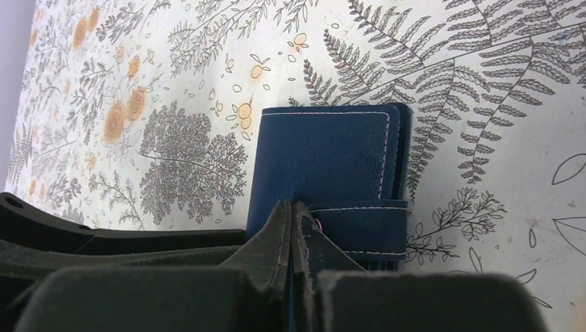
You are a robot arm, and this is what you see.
[request] How much distance separates the camera from the spot at x=225, y=118?
(A) 219 mm (B) 49 mm (C) 103 mm (D) 23 mm
[reply] A
[request] Is the camera more than 700 mm away from the spot at x=82, y=120?
(A) No (B) Yes
[reply] A
[request] Next, the distance between the spot at x=335, y=187 and the spot at x=581, y=78.
(A) 36 mm (B) 57 mm (C) 91 mm
[reply] C
[request] Compared with the spot at x=581, y=78, is the spot at x=335, y=187 closer to the camera?
(A) No (B) Yes
[reply] A
[request] From where the camera stands, is the spot at x=582, y=154 or the spot at x=449, y=150 closer?
(A) the spot at x=449, y=150 (B) the spot at x=582, y=154
[reply] B
